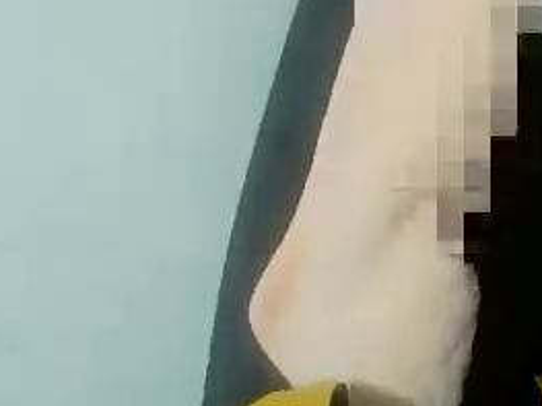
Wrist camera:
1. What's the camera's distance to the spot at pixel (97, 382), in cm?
50.3 cm, roughly.
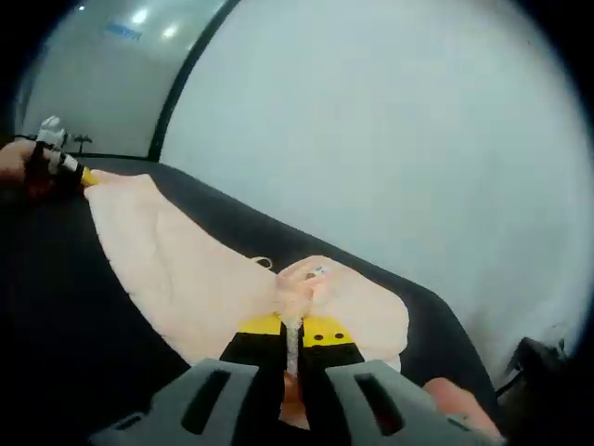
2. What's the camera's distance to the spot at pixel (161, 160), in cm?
76.8 cm, roughly.
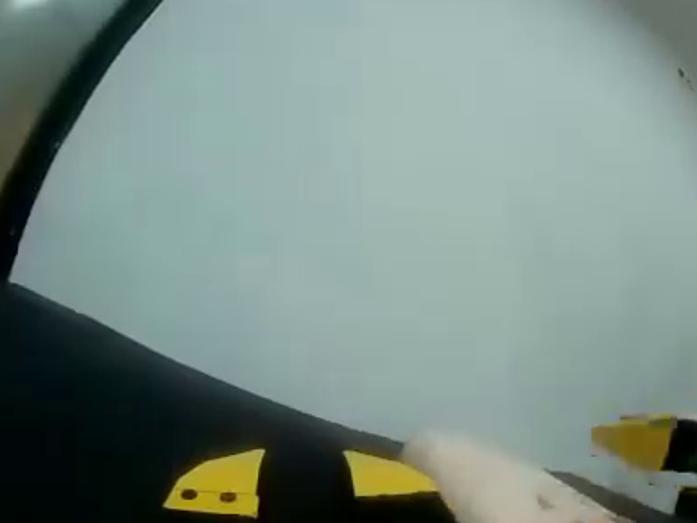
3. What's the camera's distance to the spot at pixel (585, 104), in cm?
77.9 cm, roughly.
